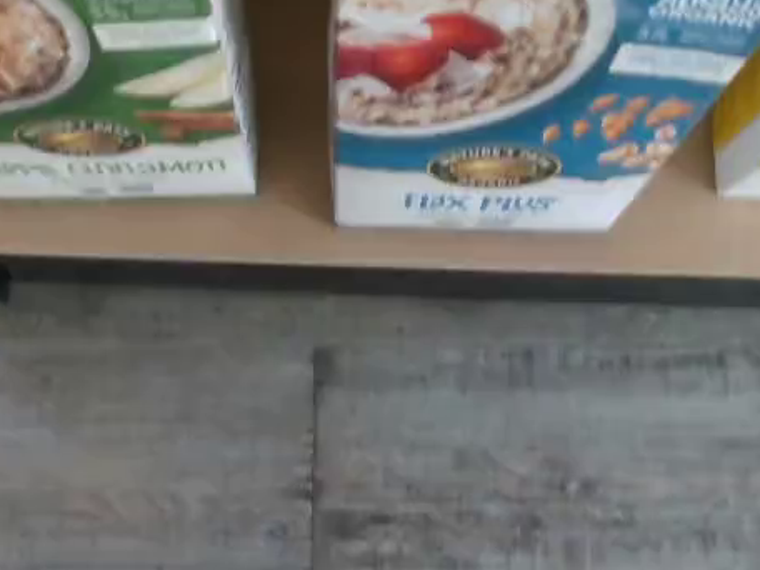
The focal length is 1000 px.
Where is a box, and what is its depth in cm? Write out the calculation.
Pixel: (514, 94)
Edges: (334, 95), (717, 95)
Apparent size = 717 - 334 = 383 px
Real size ~ 12.3 cm
Distance from the camera = focal length * real size / apparent size = 1000 * 12.3 / 383 = 32.1 cm
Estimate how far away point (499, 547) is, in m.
0.526
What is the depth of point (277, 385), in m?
0.542
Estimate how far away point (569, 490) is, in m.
0.528
